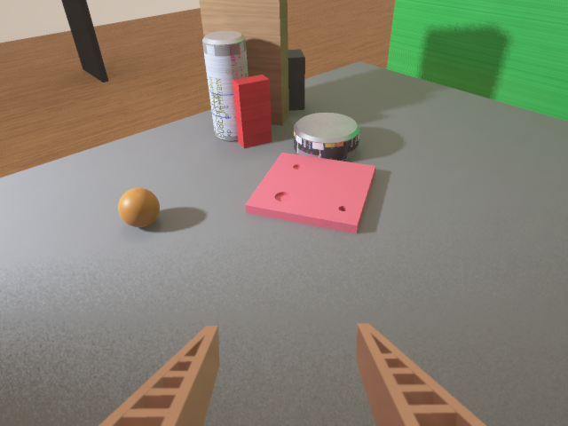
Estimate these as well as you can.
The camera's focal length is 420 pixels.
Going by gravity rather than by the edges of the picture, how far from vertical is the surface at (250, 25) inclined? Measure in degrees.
Roughly 0 deg.
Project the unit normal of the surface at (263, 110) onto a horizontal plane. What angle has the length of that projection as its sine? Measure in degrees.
Roughly 90 deg.
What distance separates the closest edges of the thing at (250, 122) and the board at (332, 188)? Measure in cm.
Roughly 5.1 centimeters.
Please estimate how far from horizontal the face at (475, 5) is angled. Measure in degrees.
Roughly 90 deg.
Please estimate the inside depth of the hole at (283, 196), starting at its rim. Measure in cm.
Roughly 0.4 centimeters.
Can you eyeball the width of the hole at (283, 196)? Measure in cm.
Roughly 1.9 centimeters.
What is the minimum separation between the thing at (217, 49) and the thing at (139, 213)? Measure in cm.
Roughly 16.9 centimeters.
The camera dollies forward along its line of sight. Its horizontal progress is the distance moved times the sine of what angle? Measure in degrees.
Roughly 53 deg.
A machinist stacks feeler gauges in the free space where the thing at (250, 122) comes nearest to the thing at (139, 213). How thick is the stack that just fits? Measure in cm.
Roughly 16.3 centimeters.
